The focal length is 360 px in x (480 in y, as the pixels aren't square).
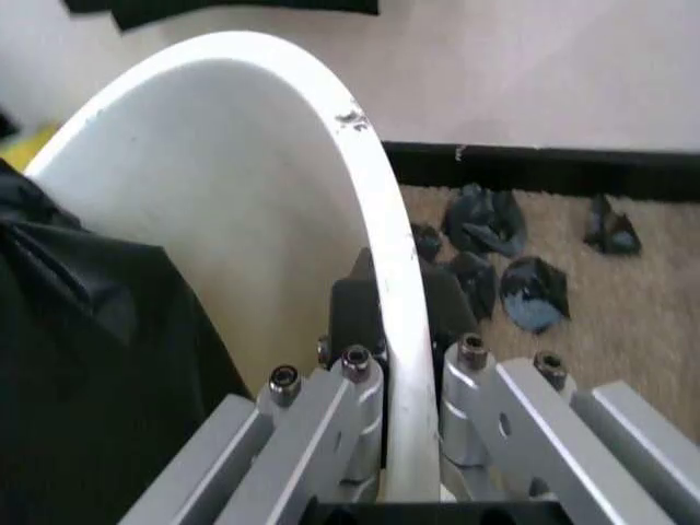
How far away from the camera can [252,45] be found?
5.63 inches

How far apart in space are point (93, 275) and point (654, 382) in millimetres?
437

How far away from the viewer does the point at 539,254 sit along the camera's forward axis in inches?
15.45

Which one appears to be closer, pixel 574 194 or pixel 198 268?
pixel 198 268

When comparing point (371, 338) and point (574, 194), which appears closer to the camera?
point (371, 338)

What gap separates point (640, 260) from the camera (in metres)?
0.364

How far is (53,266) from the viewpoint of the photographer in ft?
0.518

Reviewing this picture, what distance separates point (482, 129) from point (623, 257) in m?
0.178

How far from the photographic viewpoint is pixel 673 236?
365 mm

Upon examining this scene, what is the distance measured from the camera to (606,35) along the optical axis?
0.948 feet

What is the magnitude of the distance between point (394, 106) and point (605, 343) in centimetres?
28.1

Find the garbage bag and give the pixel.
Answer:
(89, 362)

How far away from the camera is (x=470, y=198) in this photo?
0.429 m

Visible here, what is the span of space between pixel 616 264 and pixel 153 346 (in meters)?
0.426

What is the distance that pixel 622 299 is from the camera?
354 mm

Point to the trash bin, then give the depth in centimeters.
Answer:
(218, 165), 18.2 centimeters

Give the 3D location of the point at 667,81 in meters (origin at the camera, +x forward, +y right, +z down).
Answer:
(0.302, 0.275, -0.117)

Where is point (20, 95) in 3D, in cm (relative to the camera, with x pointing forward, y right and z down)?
(56.1, -52.0, -20.0)
